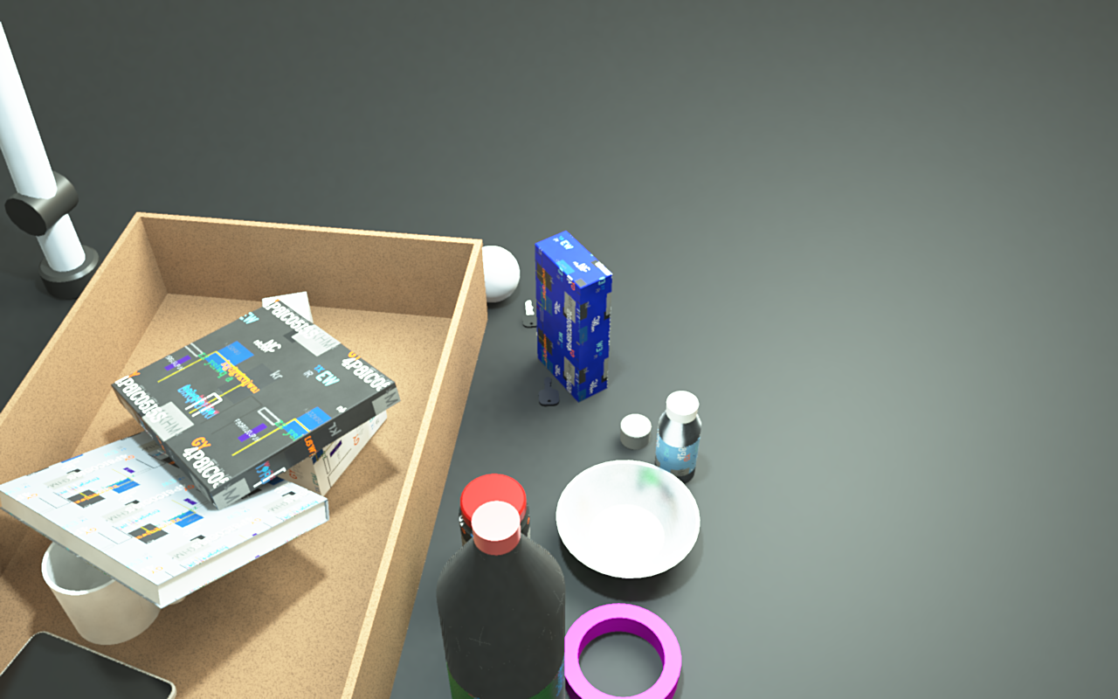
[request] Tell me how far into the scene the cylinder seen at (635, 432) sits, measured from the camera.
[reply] 42.8in
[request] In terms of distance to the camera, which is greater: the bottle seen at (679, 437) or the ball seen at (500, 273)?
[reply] the ball
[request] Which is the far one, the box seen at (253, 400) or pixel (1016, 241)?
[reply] pixel (1016, 241)
